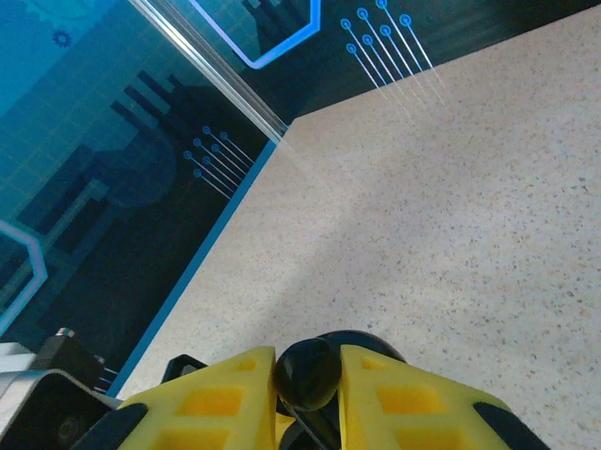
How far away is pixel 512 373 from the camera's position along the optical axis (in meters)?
0.25

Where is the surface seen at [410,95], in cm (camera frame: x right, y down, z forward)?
(16.9, -20.8, 56.8)

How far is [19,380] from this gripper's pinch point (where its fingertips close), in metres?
0.09

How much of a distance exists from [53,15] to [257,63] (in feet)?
1.22

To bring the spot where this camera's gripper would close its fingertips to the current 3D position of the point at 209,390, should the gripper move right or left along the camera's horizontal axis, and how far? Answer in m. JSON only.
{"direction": "left", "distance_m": 0.019}

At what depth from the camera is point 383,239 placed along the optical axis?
0.42 meters

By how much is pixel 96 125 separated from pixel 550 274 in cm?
74.9

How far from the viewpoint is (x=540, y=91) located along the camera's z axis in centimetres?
38.9

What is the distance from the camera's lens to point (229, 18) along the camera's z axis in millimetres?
699

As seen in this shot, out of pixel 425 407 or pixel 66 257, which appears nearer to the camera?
pixel 425 407

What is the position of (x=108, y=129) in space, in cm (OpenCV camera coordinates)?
(-37.3, -19.1, 70.4)

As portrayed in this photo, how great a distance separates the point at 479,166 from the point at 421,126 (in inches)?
5.49

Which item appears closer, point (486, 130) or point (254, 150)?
point (486, 130)

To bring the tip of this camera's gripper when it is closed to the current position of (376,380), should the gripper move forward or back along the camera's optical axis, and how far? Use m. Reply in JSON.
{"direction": "back", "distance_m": 0.022}

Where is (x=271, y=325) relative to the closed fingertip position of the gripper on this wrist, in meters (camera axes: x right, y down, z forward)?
(-0.039, 0.088, 0.370)

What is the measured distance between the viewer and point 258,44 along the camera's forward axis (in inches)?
28.42

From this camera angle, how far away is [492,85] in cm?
44.8

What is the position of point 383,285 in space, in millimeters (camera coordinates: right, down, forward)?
(84, 58, 378)

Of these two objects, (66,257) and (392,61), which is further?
(66,257)

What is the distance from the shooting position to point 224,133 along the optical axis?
85.4cm

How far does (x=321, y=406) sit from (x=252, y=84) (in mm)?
853

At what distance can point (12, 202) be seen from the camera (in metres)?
0.62

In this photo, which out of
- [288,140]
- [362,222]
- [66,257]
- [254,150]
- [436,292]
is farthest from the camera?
[254,150]

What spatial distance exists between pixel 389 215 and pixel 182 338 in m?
0.39

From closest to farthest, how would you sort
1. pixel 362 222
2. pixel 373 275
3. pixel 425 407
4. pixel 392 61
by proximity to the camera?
pixel 425 407
pixel 373 275
pixel 362 222
pixel 392 61

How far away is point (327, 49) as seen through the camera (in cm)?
64.9

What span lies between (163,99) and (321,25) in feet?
1.20
